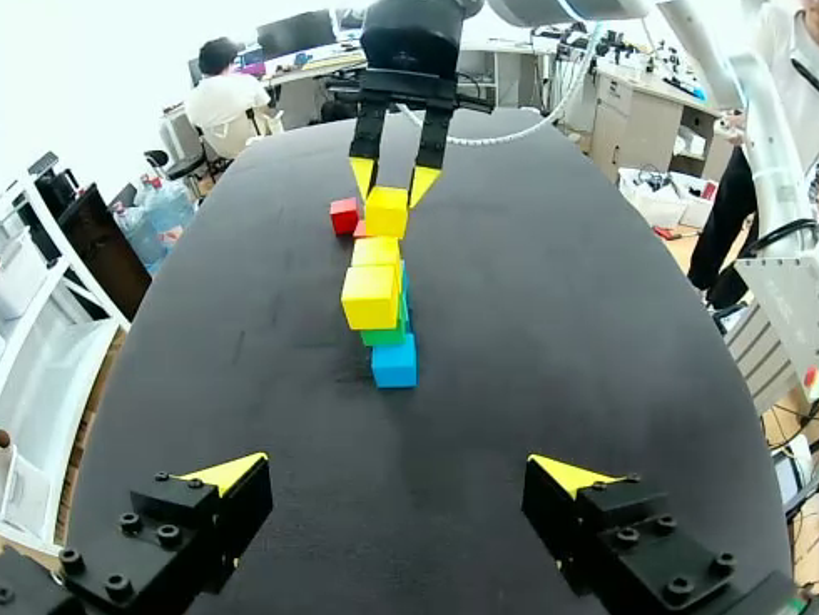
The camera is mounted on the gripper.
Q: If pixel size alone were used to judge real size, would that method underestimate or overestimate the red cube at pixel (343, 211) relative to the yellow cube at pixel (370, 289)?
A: Underestimate
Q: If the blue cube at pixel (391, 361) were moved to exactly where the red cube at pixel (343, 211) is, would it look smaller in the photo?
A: Yes
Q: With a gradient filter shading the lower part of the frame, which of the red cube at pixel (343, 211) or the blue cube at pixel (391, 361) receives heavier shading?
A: The blue cube
